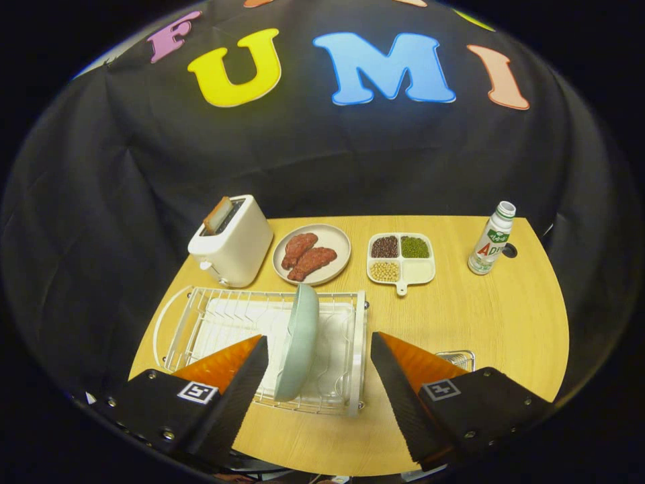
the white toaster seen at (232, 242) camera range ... 18 in
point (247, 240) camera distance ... 20 in
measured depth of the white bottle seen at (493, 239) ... 13 in
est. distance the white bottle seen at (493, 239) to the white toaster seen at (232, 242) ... 21 in
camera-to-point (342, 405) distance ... 11 in
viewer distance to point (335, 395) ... 11 in
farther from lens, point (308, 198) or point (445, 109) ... point (308, 198)
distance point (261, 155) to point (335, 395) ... 27 in
